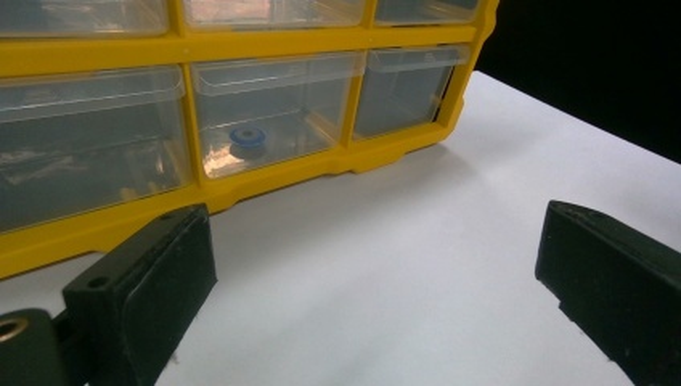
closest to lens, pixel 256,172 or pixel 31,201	pixel 31,201
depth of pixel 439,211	0.288 m
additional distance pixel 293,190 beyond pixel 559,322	0.058 m
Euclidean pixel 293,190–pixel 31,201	0.159 m
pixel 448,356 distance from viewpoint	0.193 m
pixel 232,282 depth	0.206 m
